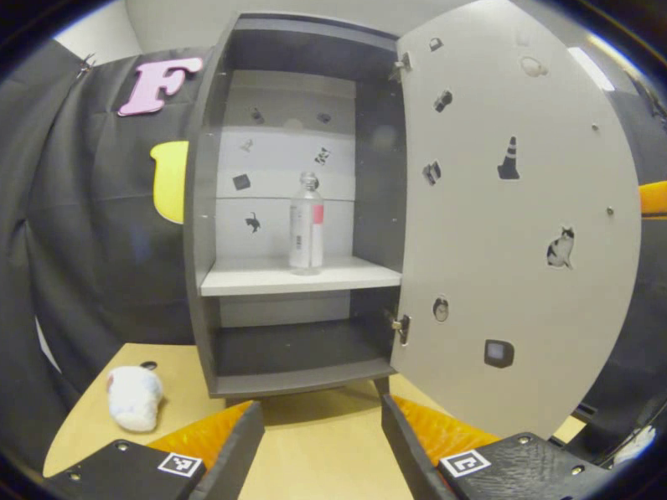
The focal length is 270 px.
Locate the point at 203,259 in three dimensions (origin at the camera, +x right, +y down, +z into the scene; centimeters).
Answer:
(-10.3, 0.7, 19.5)

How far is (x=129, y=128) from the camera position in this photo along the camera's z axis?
297 mm

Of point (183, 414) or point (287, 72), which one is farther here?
point (287, 72)

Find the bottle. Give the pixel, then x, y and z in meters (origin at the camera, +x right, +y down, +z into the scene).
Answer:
(307, 221), at (-0.022, -0.027, 0.222)

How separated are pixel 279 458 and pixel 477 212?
268mm

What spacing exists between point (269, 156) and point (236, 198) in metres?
0.070

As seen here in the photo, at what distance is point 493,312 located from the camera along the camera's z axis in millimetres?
132

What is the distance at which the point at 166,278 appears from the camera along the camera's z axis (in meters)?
0.338

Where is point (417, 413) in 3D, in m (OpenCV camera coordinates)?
(0.042, 0.088, 0.102)

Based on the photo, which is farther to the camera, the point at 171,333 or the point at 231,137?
the point at 171,333

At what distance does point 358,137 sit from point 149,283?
377mm

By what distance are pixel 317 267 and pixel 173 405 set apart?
0.239 metres

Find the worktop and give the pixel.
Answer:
(315, 475)

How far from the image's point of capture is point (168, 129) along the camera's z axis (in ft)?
1.060

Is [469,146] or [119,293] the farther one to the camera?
[119,293]

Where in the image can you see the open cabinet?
[204, 215]

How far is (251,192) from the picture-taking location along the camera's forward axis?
0.295m

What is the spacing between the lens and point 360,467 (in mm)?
154

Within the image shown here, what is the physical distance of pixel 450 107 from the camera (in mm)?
156

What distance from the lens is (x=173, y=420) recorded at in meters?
0.185
